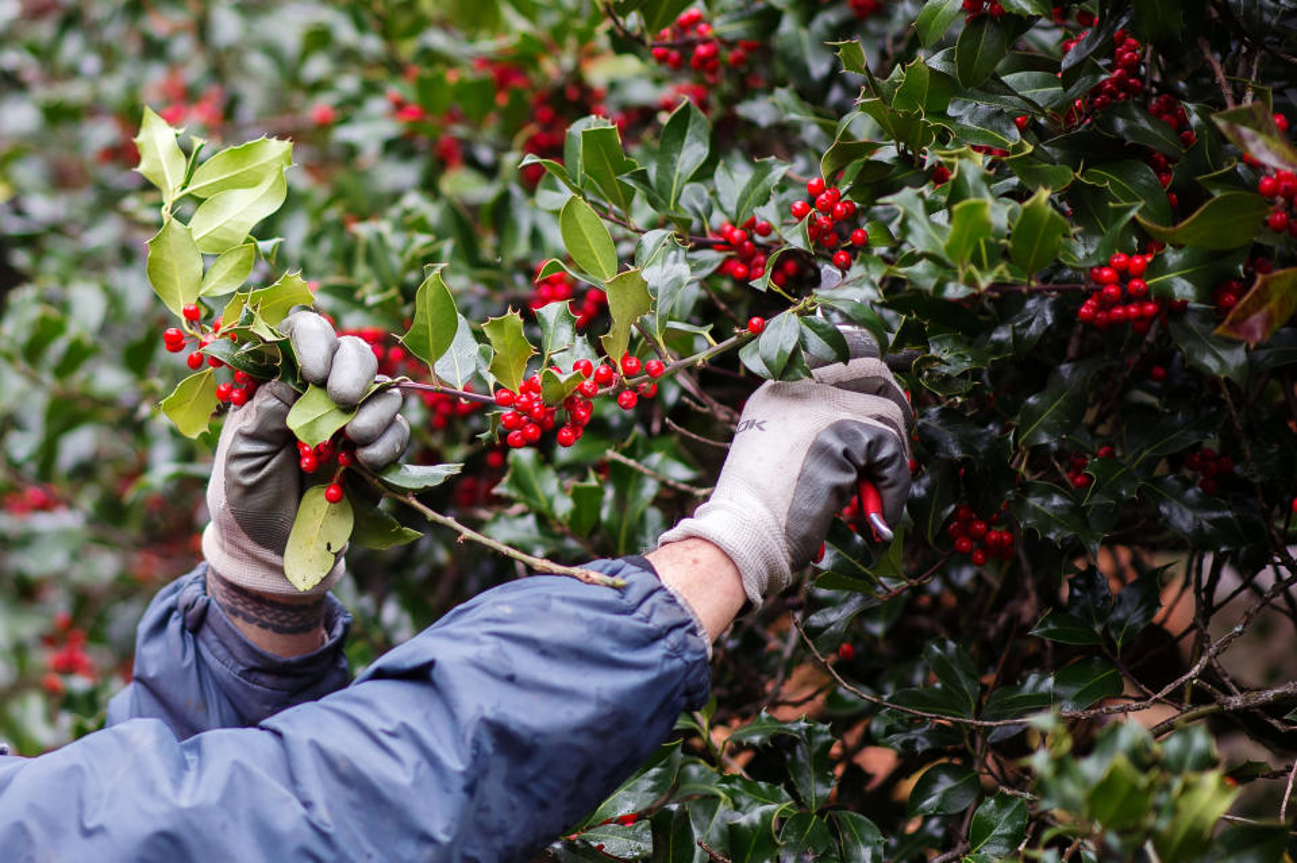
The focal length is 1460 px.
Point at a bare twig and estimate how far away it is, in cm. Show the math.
Pixel: (508, 548)
Edge pixels: (384, 492), (622, 586)
Span in pixels = √((622 − 384)² + (586 − 492)²) = 256 px
True span ≈ 13.9 cm
Depth = focal length × true span / span in pixels = 1460 × 13.9 / 256 = 79.3 cm
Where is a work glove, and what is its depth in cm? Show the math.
Pixel: (273, 457)
Edge pixels: (224, 578), (354, 338)
Span in pixels = √((354 − 224)² + (578 − 338)²) = 273 px
True span ≈ 16.2 cm
Depth = focal length × true span / span in pixels = 1460 × 16.2 / 273 = 86.6 cm
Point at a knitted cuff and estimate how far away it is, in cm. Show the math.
Pixel: (741, 543)
Edge pixels: (695, 511), (792, 578)
Span in pixels = √((792 − 695)² + (578 − 511)²) = 118 px
True span ≈ 6.7 cm
Depth = focal length × true span / span in pixels = 1460 × 6.7 / 118 = 82.9 cm
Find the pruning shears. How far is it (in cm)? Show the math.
Pixel: (862, 484)
Edge pixels: (824, 265), (878, 540)
Span in pixels = √((878 − 824)² + (540 − 265)²) = 280 px
True span ≈ 16.2 cm
Depth = focal length × true span / span in pixels = 1460 × 16.2 / 280 = 84.5 cm
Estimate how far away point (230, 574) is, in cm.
93.0
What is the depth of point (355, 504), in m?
0.852
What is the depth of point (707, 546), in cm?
82.6
